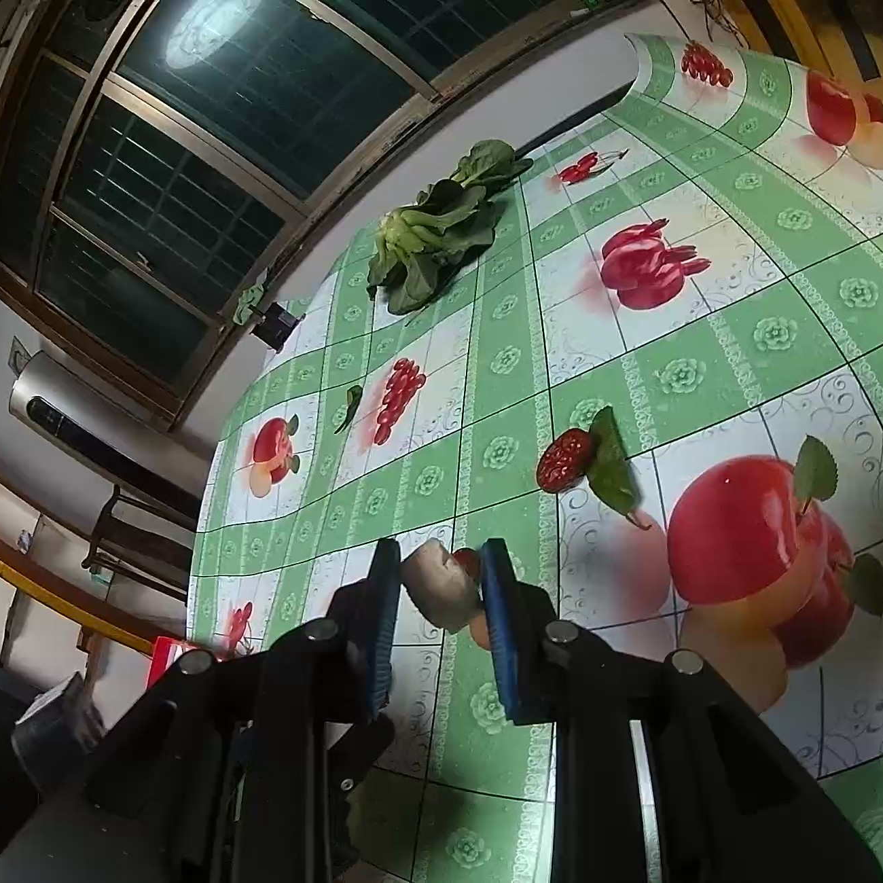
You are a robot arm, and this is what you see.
<question>With the camera turning leftward, would whatever is at the centre of the current view leave the shot earlier or later than the green leaf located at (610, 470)?</question>
<answer>later</answer>
<question>Nudging the green leaf so it sits nearer the image's vertical centre line means moving it which way, left or right?</question>
<answer>left</answer>
